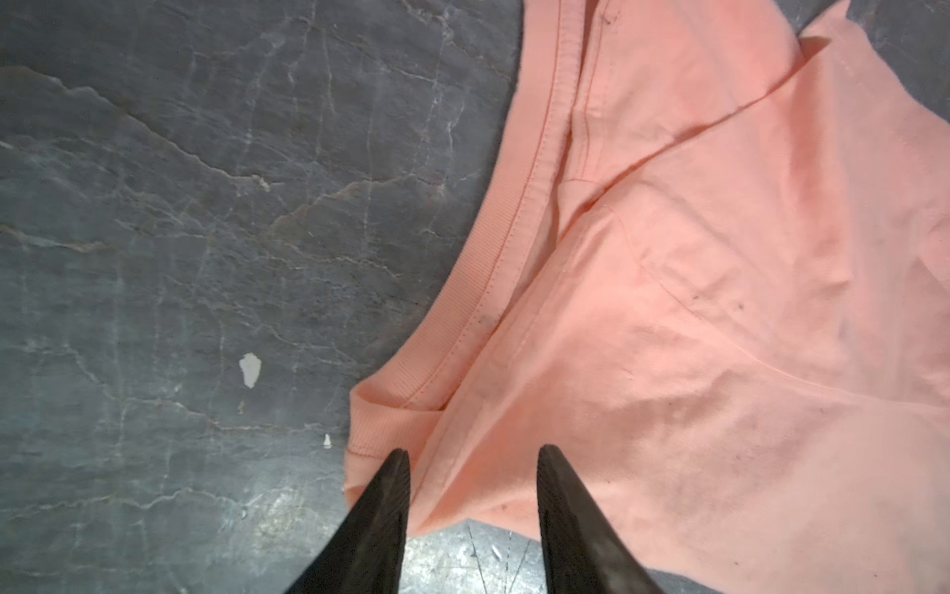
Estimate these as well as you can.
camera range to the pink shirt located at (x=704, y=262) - 14 centimetres
